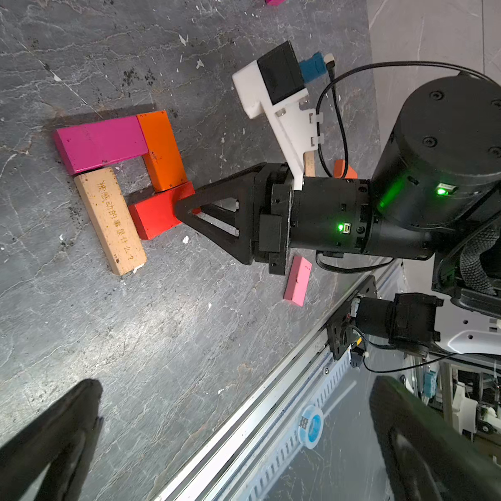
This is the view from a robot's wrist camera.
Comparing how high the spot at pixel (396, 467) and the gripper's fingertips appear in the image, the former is lower.
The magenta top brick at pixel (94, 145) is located 19 cm from the end effector's fingertips.
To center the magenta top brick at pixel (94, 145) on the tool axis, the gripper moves 10 cm left and 5 cm up.
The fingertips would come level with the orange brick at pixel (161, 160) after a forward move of 18 cm.
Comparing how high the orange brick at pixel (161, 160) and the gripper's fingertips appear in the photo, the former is higher.
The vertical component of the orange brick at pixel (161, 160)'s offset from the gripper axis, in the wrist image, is 4 cm up.
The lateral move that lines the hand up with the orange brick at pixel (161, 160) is 6 cm left.
